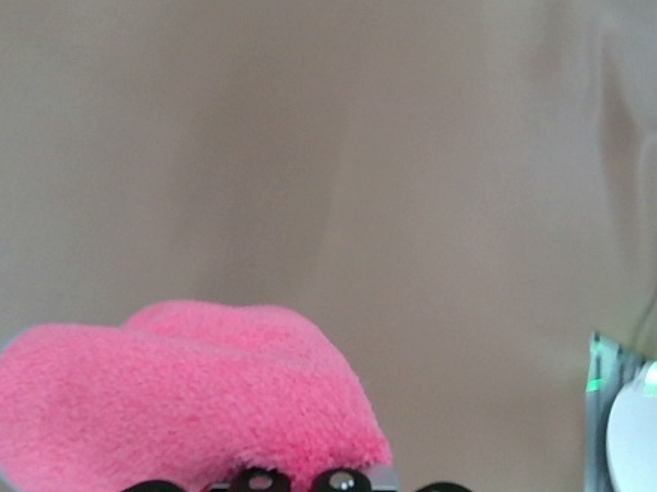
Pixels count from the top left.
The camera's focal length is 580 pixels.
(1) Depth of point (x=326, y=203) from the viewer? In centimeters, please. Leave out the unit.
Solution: 47.0
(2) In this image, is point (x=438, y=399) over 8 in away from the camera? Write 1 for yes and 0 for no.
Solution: 1
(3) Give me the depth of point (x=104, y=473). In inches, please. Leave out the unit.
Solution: 5.6
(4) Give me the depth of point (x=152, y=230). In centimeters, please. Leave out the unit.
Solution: 39.5
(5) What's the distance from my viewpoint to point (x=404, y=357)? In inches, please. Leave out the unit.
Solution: 18.3
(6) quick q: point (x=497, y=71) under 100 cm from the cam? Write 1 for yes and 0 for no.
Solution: 1
